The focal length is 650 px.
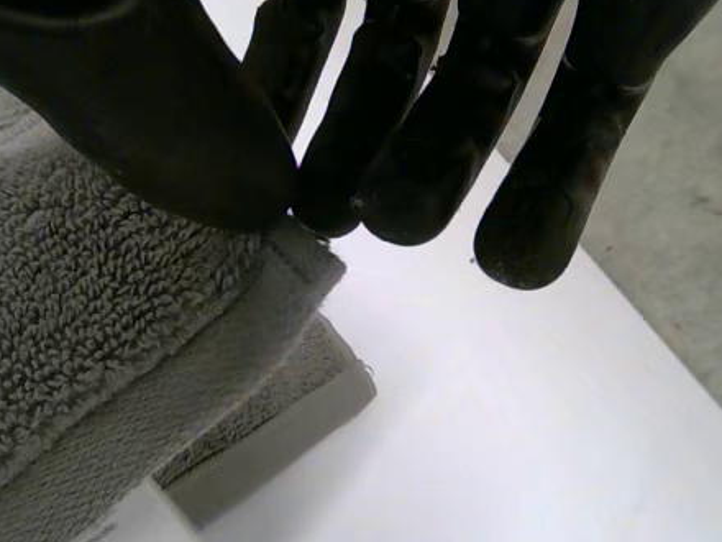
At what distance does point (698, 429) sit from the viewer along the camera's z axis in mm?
555

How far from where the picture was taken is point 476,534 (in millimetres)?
300

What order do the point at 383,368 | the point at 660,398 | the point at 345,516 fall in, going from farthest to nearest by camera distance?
the point at 660,398 → the point at 383,368 → the point at 345,516

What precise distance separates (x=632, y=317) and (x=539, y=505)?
32.7 cm

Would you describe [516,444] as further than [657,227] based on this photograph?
No

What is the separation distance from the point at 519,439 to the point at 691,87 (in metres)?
0.38

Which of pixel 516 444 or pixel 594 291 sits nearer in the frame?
pixel 516 444

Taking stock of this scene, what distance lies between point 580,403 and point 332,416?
0.23m

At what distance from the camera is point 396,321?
1.188 ft

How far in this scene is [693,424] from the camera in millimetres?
554

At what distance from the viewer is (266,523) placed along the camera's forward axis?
0.766ft

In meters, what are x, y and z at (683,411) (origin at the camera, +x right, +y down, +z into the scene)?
(0.273, 0.119, 0.559)

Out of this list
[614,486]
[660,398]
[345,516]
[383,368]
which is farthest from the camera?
[660,398]

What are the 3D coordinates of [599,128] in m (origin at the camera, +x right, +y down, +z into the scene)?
(0.041, -0.024, 0.113)

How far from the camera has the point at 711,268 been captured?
0.60 metres

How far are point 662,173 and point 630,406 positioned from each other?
23.0 centimetres

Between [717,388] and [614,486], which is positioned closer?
[614,486]

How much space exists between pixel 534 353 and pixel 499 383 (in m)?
0.06

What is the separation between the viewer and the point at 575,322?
52.5 cm

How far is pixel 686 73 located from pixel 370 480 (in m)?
0.48

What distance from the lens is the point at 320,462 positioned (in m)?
0.27

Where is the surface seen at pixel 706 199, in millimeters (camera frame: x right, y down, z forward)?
(305, -63, 590)

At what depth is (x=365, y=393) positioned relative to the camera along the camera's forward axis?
31.0cm
